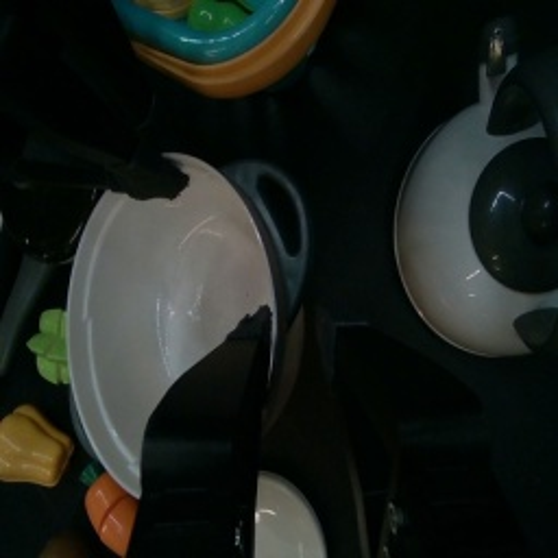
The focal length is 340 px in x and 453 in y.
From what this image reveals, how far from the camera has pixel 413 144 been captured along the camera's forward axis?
22.6cm

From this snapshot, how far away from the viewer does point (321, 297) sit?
241mm

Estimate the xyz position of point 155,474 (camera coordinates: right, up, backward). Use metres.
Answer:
(-0.026, -0.030, -0.070)

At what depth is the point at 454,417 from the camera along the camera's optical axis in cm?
7.2

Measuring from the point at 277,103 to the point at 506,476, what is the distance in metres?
0.240

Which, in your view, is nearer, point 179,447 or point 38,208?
point 179,447

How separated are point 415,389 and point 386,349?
2.0cm

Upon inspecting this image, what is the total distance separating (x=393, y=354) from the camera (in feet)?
0.312

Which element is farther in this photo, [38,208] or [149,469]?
[38,208]

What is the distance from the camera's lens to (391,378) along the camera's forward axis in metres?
0.084

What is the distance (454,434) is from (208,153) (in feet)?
0.775

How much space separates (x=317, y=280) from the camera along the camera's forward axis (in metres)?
0.243

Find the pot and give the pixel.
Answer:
[162,306]

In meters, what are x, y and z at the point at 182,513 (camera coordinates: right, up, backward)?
(-0.020, -0.035, -0.068)

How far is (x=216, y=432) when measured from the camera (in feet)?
0.234

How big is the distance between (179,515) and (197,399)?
1.9cm

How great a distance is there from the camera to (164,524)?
2.61 inches

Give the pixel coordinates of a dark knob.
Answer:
(491, 219)
